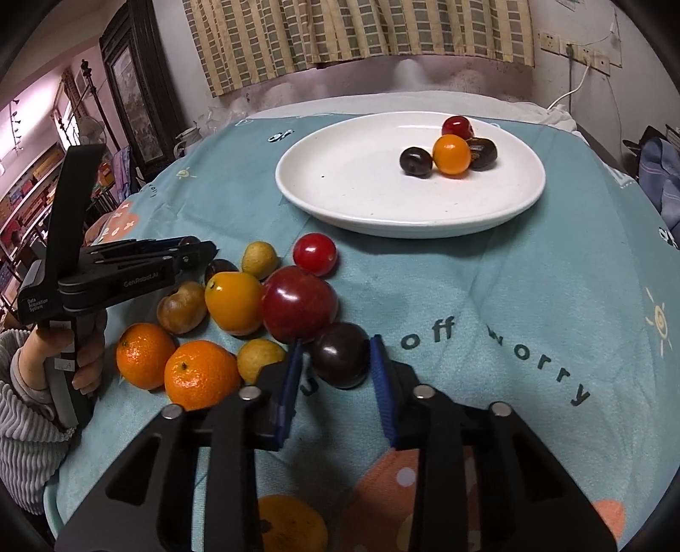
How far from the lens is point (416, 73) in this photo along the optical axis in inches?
29.79

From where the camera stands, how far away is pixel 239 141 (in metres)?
0.46

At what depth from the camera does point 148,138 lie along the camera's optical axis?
1.22 meters

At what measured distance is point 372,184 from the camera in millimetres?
231

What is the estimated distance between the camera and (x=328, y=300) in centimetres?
13.0

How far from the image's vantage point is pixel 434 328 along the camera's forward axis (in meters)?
0.13

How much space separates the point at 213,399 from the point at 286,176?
195 mm

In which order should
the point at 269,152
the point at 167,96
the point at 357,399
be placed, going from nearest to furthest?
the point at 357,399 → the point at 269,152 → the point at 167,96

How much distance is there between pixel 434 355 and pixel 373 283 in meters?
0.06

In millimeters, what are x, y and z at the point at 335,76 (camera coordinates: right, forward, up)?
(-6, 882, 864)

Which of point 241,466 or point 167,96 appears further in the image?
point 167,96

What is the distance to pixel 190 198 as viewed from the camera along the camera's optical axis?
1.063 feet

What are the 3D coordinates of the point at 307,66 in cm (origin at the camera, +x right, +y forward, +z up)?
(-10.8, 74.2, 79.4)

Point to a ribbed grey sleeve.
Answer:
(25, 437)

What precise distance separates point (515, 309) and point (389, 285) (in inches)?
3.05

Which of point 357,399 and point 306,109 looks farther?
point 306,109

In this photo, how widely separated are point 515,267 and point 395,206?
104 millimetres

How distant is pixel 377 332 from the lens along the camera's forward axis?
13.6 centimetres
